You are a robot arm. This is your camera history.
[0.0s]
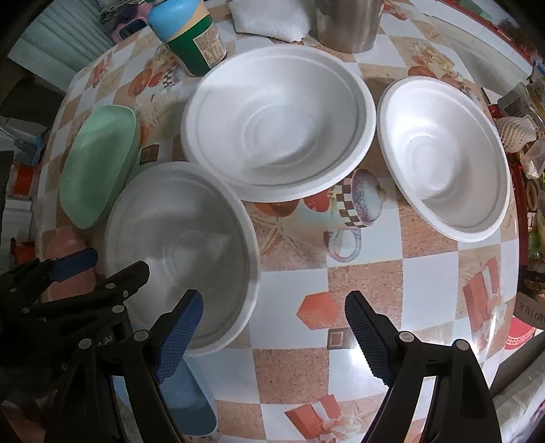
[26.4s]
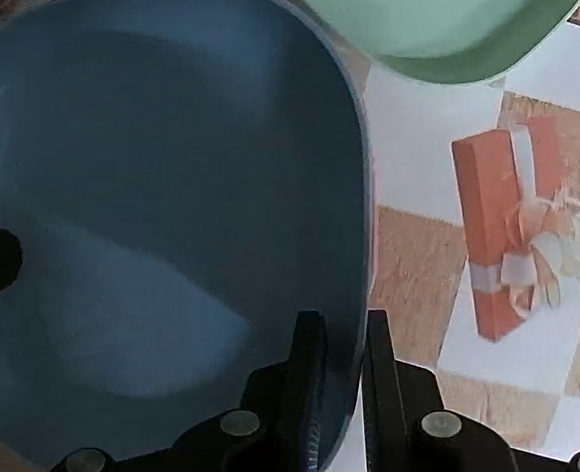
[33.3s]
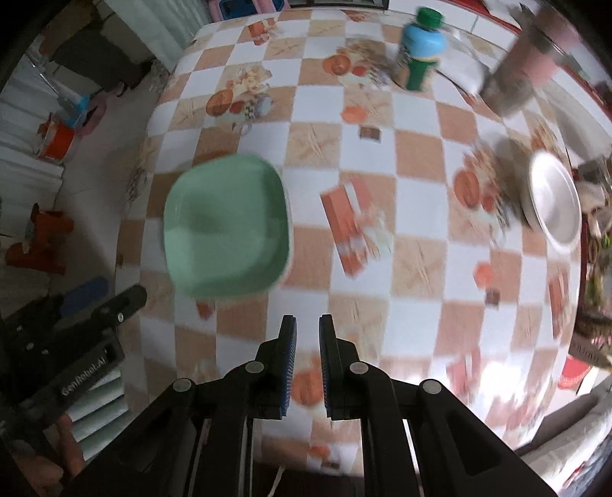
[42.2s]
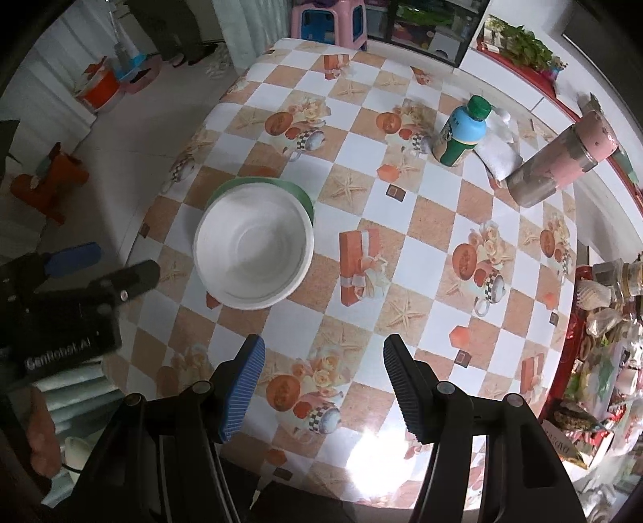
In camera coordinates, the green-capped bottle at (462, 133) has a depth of 0.240 m.
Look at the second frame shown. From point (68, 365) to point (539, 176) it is 0.201 m.
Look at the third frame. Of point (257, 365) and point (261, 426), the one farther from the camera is point (261, 426).
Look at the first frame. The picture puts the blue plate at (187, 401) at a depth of 0.152 m.
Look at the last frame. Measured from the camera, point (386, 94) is 0.336 m away.
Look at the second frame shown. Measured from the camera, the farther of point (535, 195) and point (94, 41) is point (535, 195).
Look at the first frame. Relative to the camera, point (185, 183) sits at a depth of 0.132 m.
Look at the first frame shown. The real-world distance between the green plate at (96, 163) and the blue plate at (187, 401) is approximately 0.292 m.
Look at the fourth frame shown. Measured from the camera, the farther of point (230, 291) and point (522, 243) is point (522, 243).
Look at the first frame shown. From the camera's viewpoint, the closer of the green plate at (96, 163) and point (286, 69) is point (286, 69).
